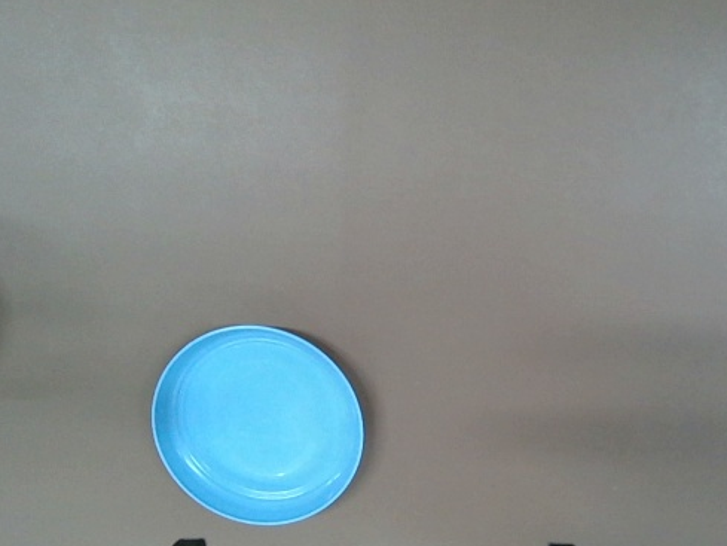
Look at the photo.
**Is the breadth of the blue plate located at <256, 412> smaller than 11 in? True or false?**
true

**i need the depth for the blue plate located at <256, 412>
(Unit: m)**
0.547 m

